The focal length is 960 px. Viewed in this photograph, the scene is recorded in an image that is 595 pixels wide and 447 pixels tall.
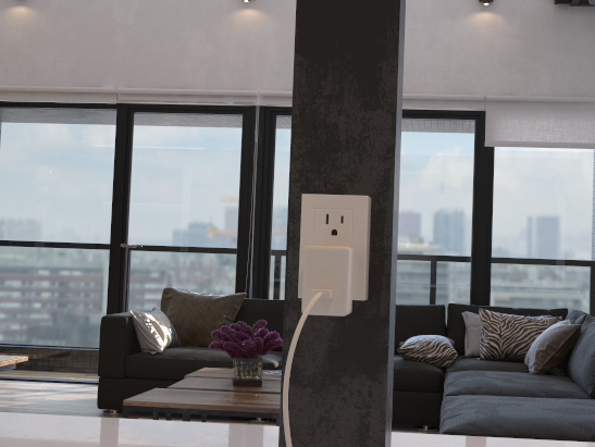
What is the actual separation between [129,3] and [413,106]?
2221 millimetres

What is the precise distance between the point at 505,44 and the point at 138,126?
107 inches

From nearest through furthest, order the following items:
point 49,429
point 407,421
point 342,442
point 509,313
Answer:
point 342,442
point 49,429
point 407,421
point 509,313

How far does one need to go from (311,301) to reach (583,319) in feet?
16.1

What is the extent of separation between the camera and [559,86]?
663 centimetres

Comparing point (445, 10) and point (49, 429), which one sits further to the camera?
point (445, 10)

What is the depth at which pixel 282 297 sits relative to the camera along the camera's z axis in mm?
6956

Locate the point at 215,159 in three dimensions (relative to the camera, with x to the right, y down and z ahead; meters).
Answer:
(-0.59, -0.47, 7.08)

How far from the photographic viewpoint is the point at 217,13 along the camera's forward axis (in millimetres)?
7040

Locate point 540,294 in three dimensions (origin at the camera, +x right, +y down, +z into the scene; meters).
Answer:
(1.70, 0.50, 6.67)

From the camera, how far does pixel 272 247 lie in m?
6.98

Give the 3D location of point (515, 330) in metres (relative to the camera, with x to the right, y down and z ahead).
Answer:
(1.32, 0.65, 5.77)

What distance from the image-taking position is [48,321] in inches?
284

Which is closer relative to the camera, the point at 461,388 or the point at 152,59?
the point at 461,388

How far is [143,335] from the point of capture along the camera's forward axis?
5.83 meters

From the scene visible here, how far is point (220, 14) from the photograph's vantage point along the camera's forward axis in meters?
7.04

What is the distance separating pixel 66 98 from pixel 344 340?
21.6 feet

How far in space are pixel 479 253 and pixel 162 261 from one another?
7.50 feet

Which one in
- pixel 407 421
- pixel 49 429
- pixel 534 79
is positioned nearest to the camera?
pixel 49 429

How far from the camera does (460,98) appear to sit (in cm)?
669

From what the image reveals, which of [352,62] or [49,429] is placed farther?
[49,429]

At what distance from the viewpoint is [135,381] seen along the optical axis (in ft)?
18.9

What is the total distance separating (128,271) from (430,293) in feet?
7.21
